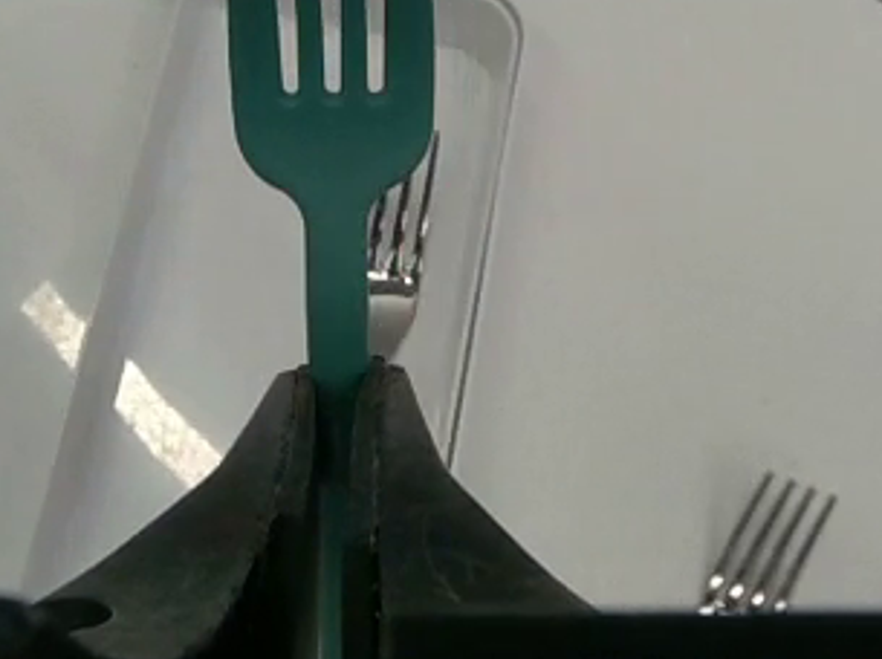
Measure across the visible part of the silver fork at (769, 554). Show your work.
Real size ≈ 2.3 cm
Endpoints: (731, 536), (802, 569)
Size in pixels = sqrt((802 - 731)^2 + (569 - 536)^2) = 78 px
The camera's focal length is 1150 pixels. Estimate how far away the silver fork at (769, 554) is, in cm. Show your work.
Distance = focal length * real size / size in pixels = 1150 * 2.3 / 78 = 33.9 cm
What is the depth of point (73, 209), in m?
0.344
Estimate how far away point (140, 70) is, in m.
0.358
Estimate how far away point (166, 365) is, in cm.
33.2
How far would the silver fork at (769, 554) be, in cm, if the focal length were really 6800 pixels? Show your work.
Distance = focal length * real size / size in pixels = 6800 * 2.3 / 78 = 200.5 cm
